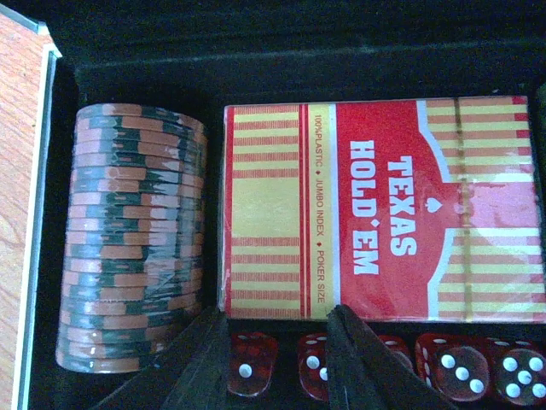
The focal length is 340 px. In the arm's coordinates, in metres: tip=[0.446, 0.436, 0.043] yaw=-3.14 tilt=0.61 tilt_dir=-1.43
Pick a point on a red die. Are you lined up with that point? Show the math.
Red die: at (311, 345)
Spot straight below the gripper: (277, 322)
Gap right in the image: about 0.010 m
Gap up in the image: about -0.008 m
Image right, in the arm's axes = (cos(yaw), sin(yaw)) = (cos(-3.14), sin(-3.14)) = (-1.000, -0.002)
Image up, in the arm's axes = (-sin(yaw), cos(yaw)) = (0.002, -1.000)
Move = gap right * image right + gap up * image up = 0.010 * (-1.000, -0.002) + (-0.008) * (0.002, -1.000) = (-0.010, 0.008) m
Goal = tip + move = (0.446, 0.436) + (-0.010, 0.008) = (0.436, 0.444) m
Distance to move = sqrt((-0.010)^2 + 0.008^2) = 0.013 m
Lined up (within 0.02 m)? 0.013 < 0.02, so yes
